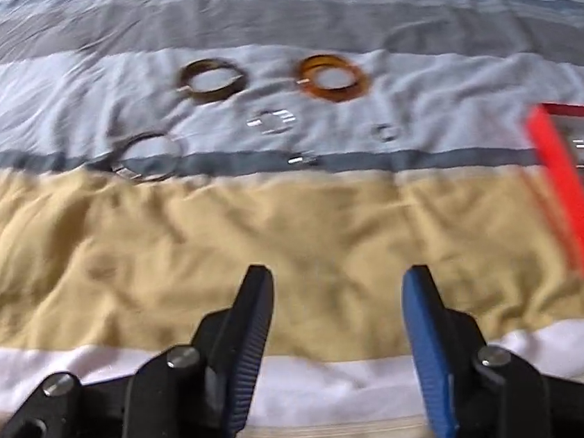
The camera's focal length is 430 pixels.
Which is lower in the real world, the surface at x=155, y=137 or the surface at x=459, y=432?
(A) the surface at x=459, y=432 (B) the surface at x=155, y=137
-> B
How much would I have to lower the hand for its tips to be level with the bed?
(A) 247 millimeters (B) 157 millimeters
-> B
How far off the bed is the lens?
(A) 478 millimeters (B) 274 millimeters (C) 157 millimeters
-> B
